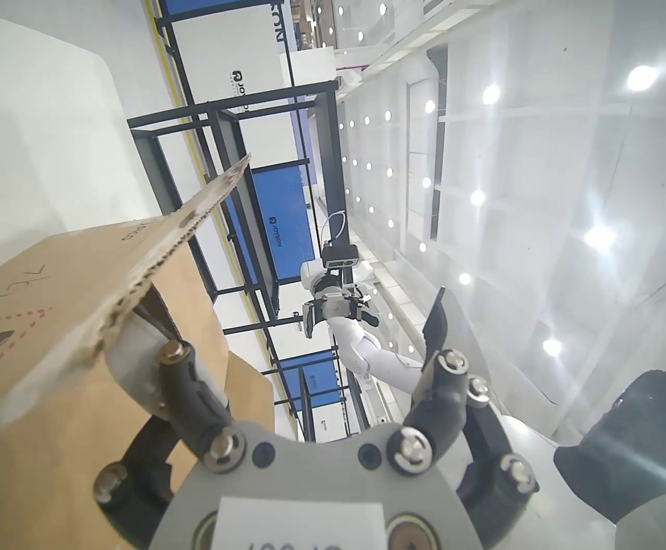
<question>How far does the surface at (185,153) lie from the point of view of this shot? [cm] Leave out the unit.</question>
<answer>233.0</answer>
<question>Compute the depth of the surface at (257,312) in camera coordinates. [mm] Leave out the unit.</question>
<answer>3554</answer>
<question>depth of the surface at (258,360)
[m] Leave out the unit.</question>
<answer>3.286</answer>
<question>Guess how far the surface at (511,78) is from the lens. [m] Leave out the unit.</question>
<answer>3.732</answer>
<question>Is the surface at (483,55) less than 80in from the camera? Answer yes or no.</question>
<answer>no</answer>
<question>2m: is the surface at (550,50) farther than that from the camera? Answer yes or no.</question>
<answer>yes</answer>
